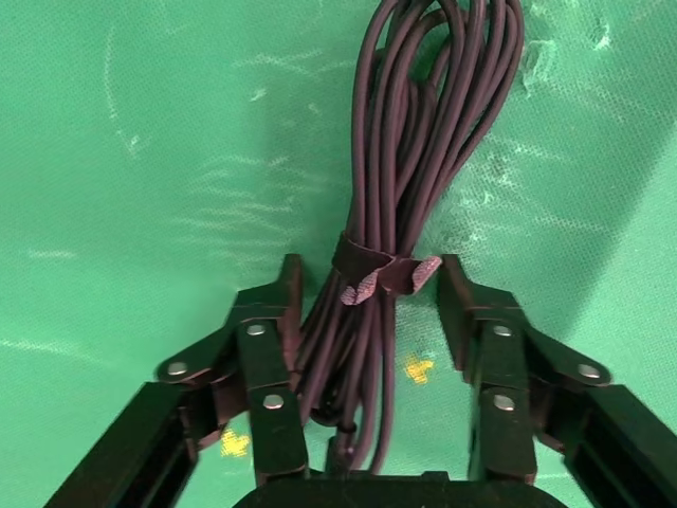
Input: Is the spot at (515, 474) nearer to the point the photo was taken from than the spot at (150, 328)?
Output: Yes.
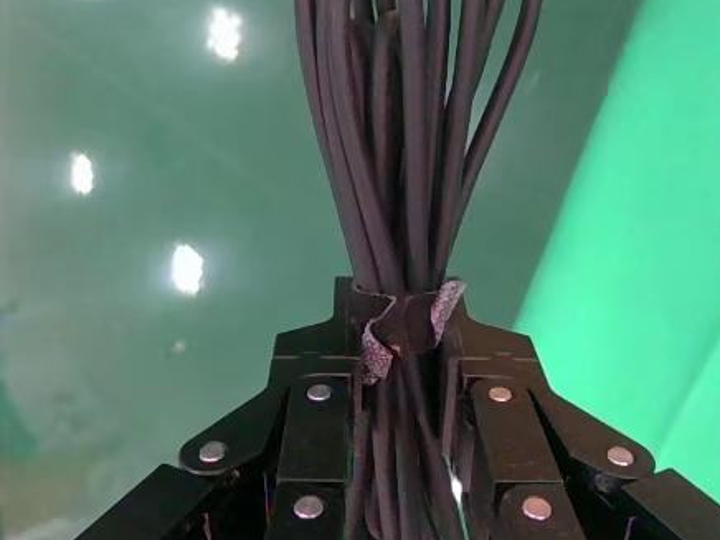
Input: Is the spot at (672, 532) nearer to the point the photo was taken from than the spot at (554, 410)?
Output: Yes.
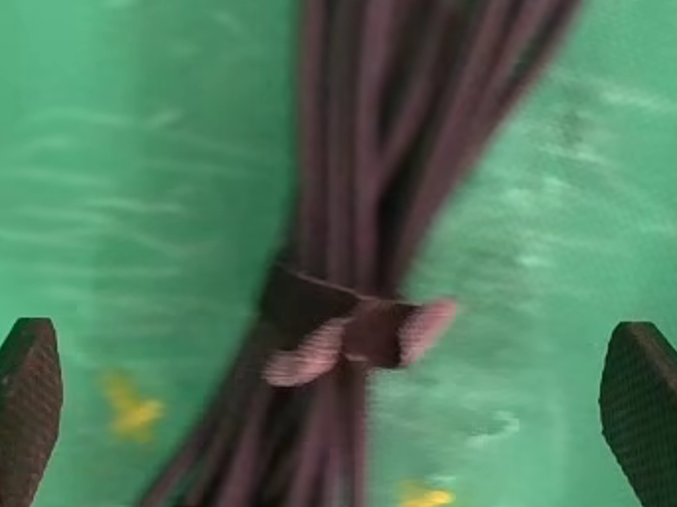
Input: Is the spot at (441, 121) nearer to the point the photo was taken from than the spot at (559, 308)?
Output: Yes.
